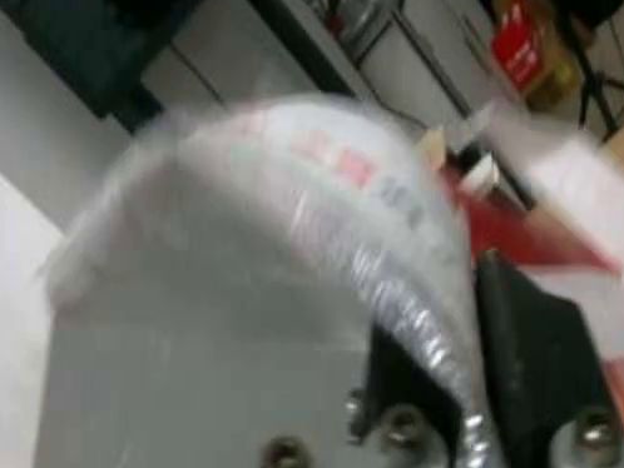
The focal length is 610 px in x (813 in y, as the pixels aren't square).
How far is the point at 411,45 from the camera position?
173.4cm

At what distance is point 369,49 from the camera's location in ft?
5.630

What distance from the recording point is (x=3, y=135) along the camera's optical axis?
85.3 centimetres

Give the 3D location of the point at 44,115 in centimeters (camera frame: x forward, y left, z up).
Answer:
(90.4, 35.9, 12.0)

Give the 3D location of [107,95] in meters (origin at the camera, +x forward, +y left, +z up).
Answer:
(0.820, 0.252, 0.129)

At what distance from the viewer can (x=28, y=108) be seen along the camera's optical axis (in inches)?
35.26

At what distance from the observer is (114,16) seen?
846 millimetres

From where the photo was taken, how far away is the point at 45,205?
845 mm

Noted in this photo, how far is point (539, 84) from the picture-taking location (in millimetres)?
2278

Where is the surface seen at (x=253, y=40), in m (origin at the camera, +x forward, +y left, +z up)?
(1.288, 0.112, 0.295)

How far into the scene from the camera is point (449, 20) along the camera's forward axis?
2.154m

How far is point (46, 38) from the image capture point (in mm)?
788

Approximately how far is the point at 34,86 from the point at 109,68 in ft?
0.541
